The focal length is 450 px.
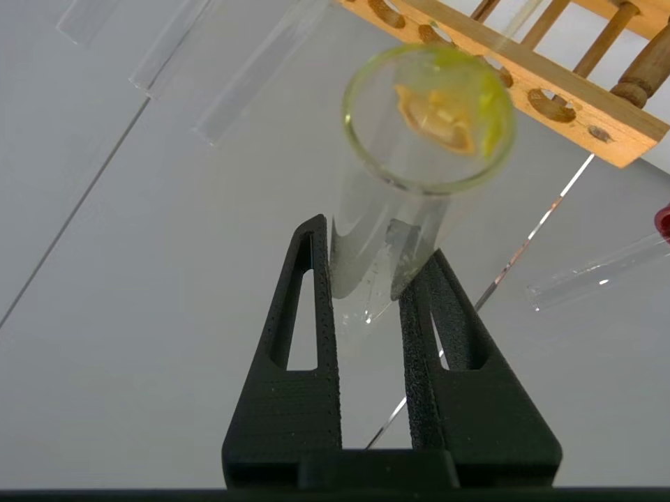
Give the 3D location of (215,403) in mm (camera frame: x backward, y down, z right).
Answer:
(-457, 156, -122)

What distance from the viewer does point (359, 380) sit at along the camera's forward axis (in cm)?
42.4

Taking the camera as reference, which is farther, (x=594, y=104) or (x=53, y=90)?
(x=53, y=90)

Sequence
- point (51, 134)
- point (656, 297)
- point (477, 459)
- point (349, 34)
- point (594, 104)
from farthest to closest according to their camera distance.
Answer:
point (51, 134) → point (349, 34) → point (656, 297) → point (594, 104) → point (477, 459)

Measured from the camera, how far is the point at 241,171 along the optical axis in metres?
0.456

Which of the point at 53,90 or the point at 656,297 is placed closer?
the point at 656,297

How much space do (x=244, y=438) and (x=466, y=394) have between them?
0.038 metres

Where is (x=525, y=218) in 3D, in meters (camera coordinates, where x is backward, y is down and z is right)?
(-0.396, -0.029, 0.166)

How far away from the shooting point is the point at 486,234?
40.3 cm

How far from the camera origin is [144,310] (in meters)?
0.476

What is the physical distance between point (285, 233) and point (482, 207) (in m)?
0.187

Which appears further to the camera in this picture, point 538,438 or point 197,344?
point 197,344

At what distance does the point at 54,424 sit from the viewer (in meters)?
0.497

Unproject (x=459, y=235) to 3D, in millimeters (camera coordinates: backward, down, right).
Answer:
(-409, -14, 112)

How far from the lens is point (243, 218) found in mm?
454

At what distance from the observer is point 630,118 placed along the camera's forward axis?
175 mm

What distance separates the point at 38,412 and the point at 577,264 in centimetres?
58.1

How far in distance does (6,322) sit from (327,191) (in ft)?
1.342

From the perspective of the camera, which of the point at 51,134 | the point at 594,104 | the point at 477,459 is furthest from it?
the point at 51,134

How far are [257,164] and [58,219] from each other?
246mm

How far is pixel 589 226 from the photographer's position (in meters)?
0.385

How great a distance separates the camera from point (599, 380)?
379mm

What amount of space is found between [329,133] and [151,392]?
12.89 inches
